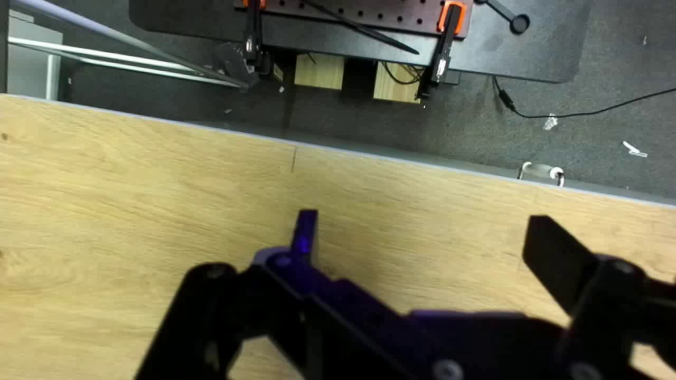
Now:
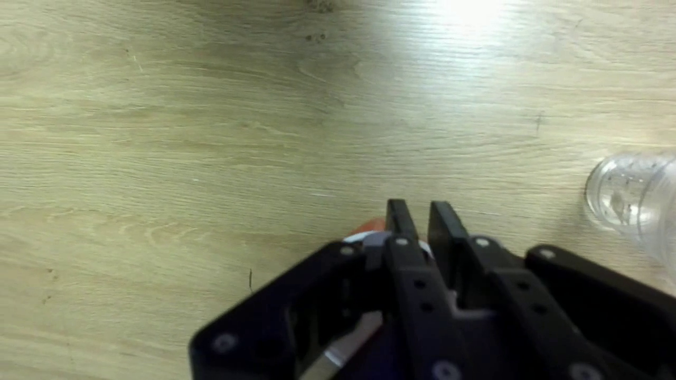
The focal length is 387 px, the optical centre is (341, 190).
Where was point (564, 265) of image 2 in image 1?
on the gripper
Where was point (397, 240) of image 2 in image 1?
on the gripper
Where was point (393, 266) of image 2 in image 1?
on the gripper
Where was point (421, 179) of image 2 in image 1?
out of view
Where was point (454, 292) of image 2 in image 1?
on the gripper
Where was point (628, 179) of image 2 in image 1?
out of view
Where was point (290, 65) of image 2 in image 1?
hidden
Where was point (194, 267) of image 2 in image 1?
out of view
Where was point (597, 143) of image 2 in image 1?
out of view
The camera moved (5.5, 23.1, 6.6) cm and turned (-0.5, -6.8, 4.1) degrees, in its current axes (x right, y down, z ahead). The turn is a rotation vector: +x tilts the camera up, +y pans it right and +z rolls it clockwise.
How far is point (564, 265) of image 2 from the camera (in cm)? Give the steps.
In image 1: it moves with the camera, so can't triangulate
Depth by eye ~ 11.4 cm
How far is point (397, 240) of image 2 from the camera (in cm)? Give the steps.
In image 1: it moves with the camera, so can't triangulate
Depth by eye ~ 12.8 cm
